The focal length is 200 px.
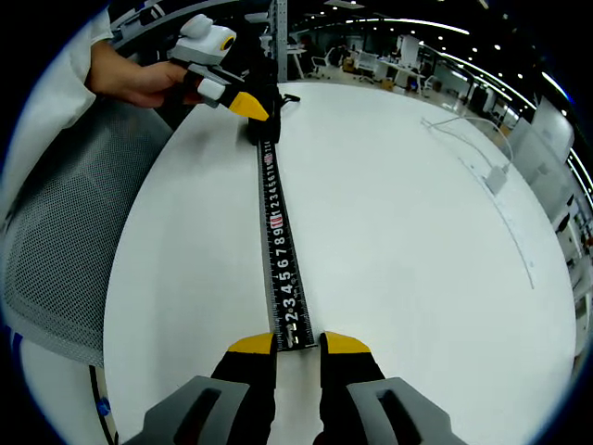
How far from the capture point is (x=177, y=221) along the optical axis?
0.172 m

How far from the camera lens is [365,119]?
28.7cm

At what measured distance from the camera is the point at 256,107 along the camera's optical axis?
19.3 cm

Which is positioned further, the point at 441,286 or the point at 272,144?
the point at 272,144

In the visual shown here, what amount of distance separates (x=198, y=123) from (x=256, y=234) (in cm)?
30.5

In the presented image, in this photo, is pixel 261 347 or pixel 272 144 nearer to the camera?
pixel 261 347

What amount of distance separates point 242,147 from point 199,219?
4.76 inches

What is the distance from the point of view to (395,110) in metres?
0.328

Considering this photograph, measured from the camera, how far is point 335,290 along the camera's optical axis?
14.1 centimetres

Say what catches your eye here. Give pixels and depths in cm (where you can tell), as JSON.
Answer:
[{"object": "mesh chair", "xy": [65, 232]}, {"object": "blade", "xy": [278, 232], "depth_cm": 16.0}]

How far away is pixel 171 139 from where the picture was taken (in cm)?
28.2

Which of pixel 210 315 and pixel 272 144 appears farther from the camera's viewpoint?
pixel 272 144

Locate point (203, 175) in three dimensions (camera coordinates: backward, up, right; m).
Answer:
(-0.206, 0.070, -0.113)

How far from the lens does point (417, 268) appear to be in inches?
5.85

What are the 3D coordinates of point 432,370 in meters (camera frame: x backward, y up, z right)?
(-0.101, -0.109, 0.107)

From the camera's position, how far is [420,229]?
0.170 m

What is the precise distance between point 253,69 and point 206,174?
1.080 m

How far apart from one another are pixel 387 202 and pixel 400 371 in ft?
0.518
